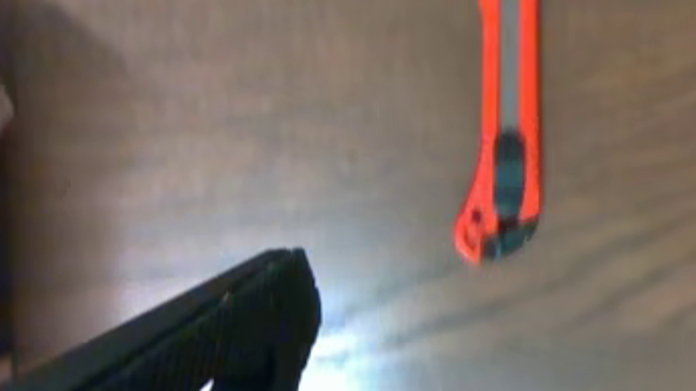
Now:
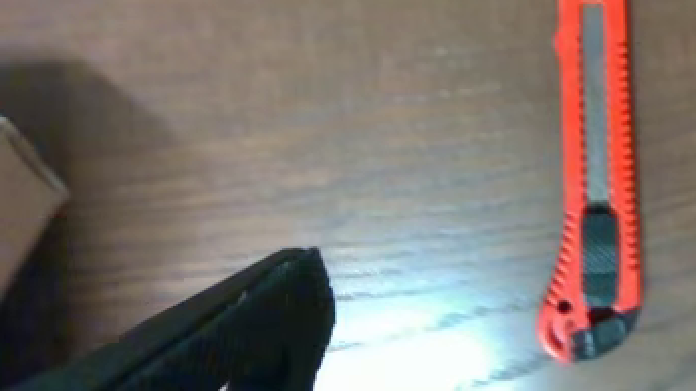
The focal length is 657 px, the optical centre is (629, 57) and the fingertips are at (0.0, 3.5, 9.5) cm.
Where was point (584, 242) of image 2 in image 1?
[495, 163]
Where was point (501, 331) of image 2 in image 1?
[421, 237]
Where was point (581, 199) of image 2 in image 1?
[495, 129]
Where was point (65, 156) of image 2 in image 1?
[16, 77]
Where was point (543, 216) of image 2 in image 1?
[462, 141]
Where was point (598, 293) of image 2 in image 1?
[506, 205]
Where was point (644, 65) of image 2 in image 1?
[549, 22]
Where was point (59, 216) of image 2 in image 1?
[6, 132]
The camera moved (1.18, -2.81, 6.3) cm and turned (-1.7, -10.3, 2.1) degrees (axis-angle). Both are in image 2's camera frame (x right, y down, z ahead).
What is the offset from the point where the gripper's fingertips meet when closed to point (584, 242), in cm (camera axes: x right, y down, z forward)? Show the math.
Same point in image 1: (495, 163)
Lens distortion: small
Corrected for the turn = (495, 163) rotated by (1.7, 10.3, -2.1) degrees = (619, 144)
Disparity in y = 144 - 242 = -98 px
Pixels from centre = 144 - 57 = 87 px
Depth = (focal length × move down - pixels from centre × move ahead) / disparity = (657 × (-2.81) - 87 × 6.3) / (-98) = (-1846.17 - 548.1) / (-98) = -2394.27 / (-98) = 24.4 cm
Right of the camera = (x - centre x) × depth / focal length = (584 - 629) × 24.4 / 657 = -1.7 cm
Down from the camera = (y - centre y) × depth / focal length = (242 - 57) × 24.4 / 657 = 6.9 cm
Offset = (right, down, depth) - fingertips = (-1.7, 6.9, 24.4) - (0.0, 3.5, 9.5) = (-1.7, 3.4, 14.9) cm
Would closing now pinch that exact spot? no
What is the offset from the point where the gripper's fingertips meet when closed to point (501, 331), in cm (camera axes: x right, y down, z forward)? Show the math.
Same point in image 1: (421, 237)
Lens distortion: small
Corrected for the turn = (421, 237) rotated by (1.7, 10.3, -2.1) degrees = (552, 215)
Disparity in y = 215 - 331 = -116 px
Pixels from centre = 215 - 57 = 158 px
Depth = (focal length × move down - pixels from centre × move ahead) / disparity = (657 × (-2.81) - 158 × 6.3) / (-116) = (-1846.17 - 995.4) / (-116) = -2841.57 / (-116) = 24.5 cm
Right of the camera = (x - centre x) × depth / focal length = (501 - 629) × 24.5 / 657 = -4.8 cm
Down from the camera = (y - centre y) × depth / focal length = (331 - 57) × 24.5 / 657 = 10.2 cm
Offset = (right, down, depth) - fingertips = (-4.8, 10.2, 24.5) - (0.0, 3.5, 9.5) = (-4.8, 6.7, 15.0) cm
Would closing now pinch that exact spot? no
